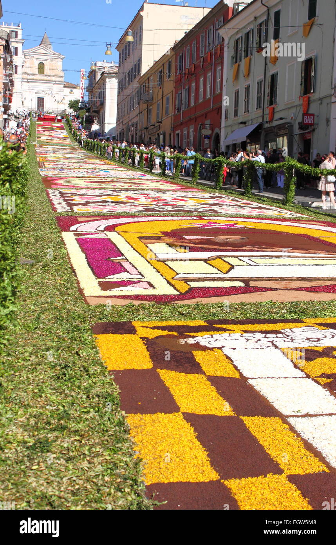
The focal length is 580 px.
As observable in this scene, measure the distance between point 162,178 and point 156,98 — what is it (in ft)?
107

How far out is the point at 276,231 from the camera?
11008 mm

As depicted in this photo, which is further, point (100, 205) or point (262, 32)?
point (262, 32)

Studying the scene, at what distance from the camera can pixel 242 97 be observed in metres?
32.8

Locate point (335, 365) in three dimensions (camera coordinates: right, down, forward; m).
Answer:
(1.13, 0.63, 3.91)

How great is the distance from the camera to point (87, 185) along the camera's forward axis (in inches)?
773

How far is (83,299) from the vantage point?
5523 millimetres

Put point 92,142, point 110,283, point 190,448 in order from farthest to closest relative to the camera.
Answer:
point 92,142, point 110,283, point 190,448

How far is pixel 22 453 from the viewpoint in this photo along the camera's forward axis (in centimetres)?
264

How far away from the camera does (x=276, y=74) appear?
2816cm

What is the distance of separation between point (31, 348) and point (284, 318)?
227 centimetres

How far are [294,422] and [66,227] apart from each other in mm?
7620

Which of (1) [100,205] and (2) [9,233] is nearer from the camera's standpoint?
(2) [9,233]

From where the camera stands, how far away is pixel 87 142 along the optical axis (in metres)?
49.2

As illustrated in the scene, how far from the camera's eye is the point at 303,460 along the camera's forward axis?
2.73m

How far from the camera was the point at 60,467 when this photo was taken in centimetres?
256

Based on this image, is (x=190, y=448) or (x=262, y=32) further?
(x=262, y=32)

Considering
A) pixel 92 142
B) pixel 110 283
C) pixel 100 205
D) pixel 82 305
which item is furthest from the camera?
pixel 92 142

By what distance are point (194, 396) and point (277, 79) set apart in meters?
27.0

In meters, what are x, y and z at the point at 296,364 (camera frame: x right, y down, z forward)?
(0.86, 0.62, 3.89)

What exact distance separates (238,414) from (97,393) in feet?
2.63

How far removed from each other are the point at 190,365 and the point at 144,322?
3.69 ft

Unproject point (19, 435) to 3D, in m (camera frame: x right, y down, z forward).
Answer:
(-0.72, 0.78, 2.79)
